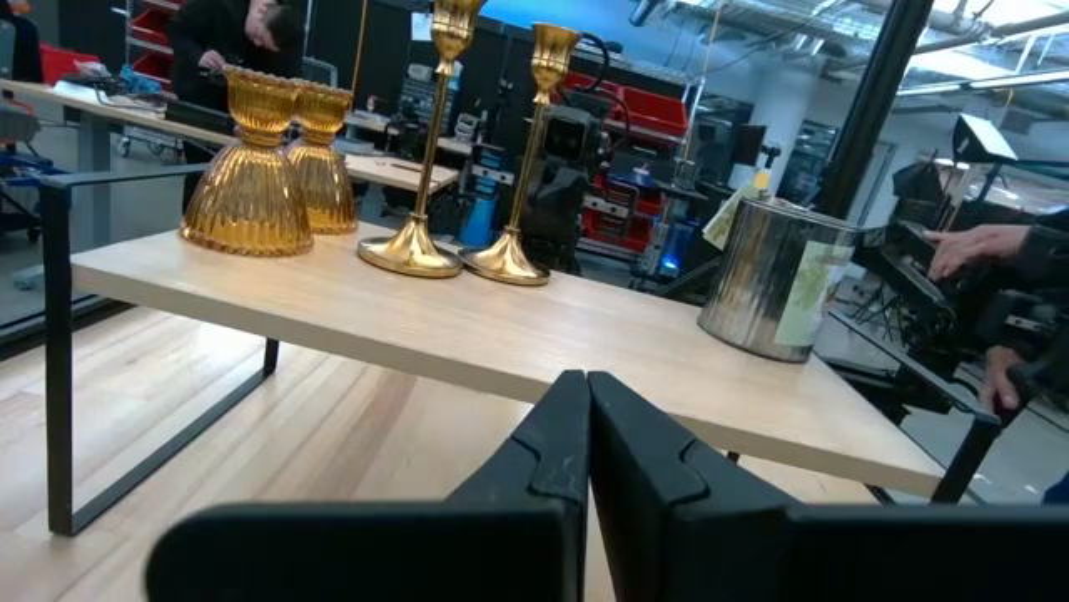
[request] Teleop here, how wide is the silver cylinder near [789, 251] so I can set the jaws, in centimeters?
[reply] I'd say 6.9 centimeters.
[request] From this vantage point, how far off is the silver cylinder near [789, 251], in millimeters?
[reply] About 323 millimeters.
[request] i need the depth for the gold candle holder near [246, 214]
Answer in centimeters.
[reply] That's 28.8 centimeters.
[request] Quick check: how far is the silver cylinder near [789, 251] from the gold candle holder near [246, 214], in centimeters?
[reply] Around 30.9 centimeters, point to point.
